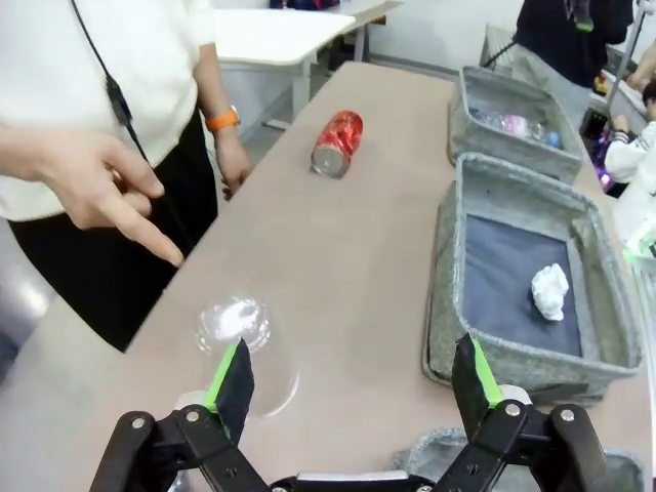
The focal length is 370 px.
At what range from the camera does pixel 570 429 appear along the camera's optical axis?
8.1cm

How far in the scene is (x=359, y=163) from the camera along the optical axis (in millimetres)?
555

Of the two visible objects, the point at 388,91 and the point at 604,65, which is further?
the point at 604,65

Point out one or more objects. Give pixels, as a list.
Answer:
- cup [238,328]

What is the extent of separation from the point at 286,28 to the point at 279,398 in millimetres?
1183

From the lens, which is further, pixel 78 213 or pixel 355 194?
pixel 355 194

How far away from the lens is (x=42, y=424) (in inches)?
38.33

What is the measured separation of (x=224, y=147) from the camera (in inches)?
24.13

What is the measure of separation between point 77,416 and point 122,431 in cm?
139.0

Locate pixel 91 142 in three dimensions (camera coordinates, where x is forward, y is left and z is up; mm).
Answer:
(272, 214, 96)

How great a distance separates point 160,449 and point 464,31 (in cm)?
340.3

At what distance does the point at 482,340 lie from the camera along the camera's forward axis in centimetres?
26.3

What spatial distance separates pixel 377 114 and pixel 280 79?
1.929 meters

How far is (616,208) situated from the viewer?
68.0 cm

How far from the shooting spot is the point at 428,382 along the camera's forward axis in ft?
1.088

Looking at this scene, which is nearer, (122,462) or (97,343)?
(122,462)

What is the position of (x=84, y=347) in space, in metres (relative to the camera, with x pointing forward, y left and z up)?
(1.200, 0.976, -0.380)

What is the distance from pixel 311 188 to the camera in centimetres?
51.1
